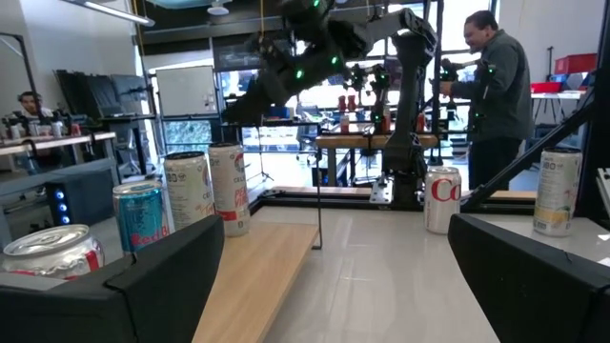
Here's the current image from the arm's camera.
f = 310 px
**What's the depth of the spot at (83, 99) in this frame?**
4071 millimetres

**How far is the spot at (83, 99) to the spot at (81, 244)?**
4844 millimetres

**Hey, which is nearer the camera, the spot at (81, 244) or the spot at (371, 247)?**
The spot at (81, 244)

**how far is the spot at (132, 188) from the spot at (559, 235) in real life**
712 millimetres

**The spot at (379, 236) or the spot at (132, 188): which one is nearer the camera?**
The spot at (132, 188)

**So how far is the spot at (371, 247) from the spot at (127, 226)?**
398 millimetres

